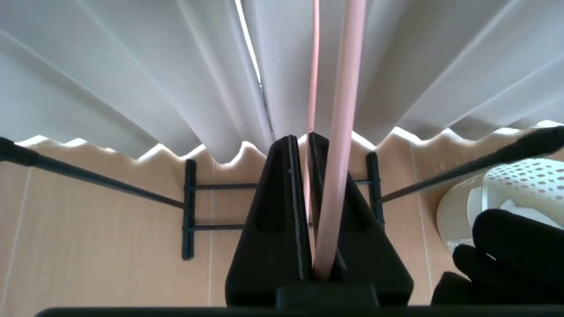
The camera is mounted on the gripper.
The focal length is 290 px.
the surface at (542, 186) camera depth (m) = 0.962
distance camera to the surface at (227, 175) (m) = 1.217
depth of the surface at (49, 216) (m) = 1.207
